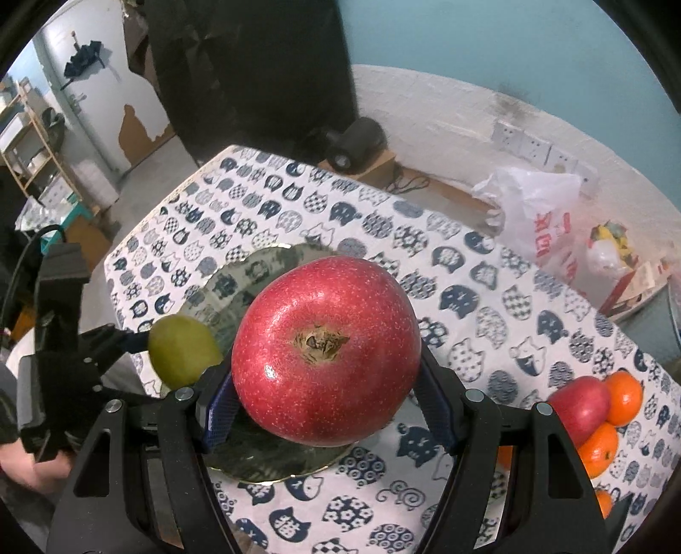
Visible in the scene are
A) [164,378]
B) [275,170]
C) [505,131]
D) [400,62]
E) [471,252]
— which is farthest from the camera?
[400,62]

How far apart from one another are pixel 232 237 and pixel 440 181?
74.9cm

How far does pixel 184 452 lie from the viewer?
0.05 meters

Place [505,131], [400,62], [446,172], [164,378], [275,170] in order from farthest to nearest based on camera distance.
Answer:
[446,172], [400,62], [505,131], [275,170], [164,378]

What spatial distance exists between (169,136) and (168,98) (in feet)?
6.22

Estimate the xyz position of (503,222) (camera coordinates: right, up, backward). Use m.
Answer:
(0.466, 0.143, -0.579)

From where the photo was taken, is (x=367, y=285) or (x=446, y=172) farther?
(x=446, y=172)

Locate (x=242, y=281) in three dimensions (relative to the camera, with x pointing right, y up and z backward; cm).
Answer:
(-11.8, -0.7, -34.3)

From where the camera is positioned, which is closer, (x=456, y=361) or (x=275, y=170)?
(x=456, y=361)

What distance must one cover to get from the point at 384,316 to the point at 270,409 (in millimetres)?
43

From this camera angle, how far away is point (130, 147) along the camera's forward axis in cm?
165.4

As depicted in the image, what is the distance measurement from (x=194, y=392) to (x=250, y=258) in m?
0.29

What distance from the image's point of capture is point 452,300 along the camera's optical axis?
241 mm

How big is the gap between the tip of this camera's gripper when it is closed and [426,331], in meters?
0.14

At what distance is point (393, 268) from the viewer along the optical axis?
0.970 feet

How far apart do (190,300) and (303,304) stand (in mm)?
323

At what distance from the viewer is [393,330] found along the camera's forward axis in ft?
0.24

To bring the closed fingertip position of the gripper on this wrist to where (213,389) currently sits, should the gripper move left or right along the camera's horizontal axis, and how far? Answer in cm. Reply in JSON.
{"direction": "left", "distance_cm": 4.0}

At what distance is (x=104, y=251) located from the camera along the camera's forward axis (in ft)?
3.75

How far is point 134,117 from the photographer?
151.2 cm

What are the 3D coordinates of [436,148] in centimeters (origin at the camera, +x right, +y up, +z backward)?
(35.3, 42.0, -74.3)

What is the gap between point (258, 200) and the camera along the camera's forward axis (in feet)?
1.39

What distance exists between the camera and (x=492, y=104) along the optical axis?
48.9 centimetres

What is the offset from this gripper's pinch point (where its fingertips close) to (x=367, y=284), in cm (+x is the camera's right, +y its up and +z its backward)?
(1.0, 3.4, 5.1)

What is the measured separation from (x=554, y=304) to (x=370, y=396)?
0.28 m

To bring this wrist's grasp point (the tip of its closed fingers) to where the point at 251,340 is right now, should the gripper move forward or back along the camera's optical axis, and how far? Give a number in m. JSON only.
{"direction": "back", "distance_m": 0.053}

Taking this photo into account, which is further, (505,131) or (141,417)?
(505,131)
